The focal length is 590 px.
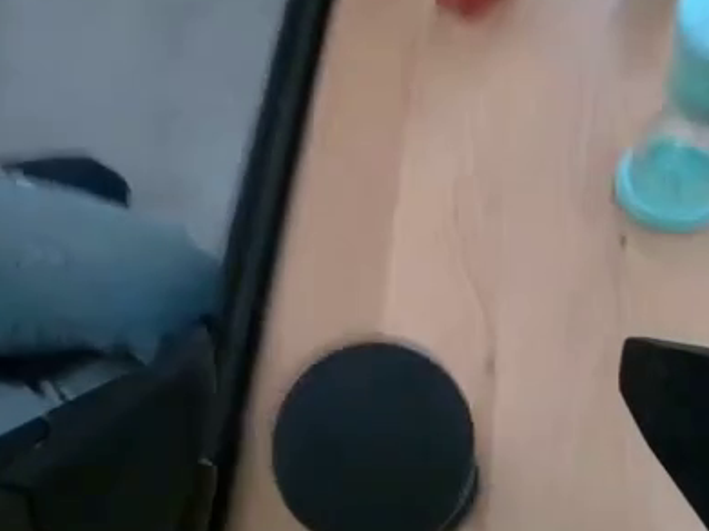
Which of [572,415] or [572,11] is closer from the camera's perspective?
[572,415]

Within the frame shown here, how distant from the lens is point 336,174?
0.281 metres

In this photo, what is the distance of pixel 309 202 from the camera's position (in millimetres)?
278

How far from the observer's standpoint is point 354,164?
0.923 feet

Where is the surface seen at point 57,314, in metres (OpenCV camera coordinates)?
(-0.127, 0.021, 0.254)

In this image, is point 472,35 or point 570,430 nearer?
point 570,430

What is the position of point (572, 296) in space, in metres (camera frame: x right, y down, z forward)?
(0.087, 0.012, 0.234)

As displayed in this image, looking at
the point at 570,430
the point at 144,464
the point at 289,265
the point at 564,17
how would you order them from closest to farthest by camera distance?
the point at 144,464, the point at 570,430, the point at 289,265, the point at 564,17

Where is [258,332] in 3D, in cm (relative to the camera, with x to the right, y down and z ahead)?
(-4.1, 2.9, 25.7)

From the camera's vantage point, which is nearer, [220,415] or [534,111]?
[220,415]

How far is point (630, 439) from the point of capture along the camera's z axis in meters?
0.209

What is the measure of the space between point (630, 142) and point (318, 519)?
213 millimetres

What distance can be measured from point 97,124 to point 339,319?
190 mm

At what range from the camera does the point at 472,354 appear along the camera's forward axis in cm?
23.3

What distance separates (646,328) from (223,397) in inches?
6.64

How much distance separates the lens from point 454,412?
0.430 feet

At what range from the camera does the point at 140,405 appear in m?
0.082

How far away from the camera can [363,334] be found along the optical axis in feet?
0.807

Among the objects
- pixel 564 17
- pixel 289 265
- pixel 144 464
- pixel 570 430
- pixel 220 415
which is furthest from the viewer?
pixel 564 17

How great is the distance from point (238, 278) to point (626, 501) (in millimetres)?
176

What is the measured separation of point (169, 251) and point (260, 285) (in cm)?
4.3

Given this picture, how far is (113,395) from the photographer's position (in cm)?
8.3

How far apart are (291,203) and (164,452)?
199mm
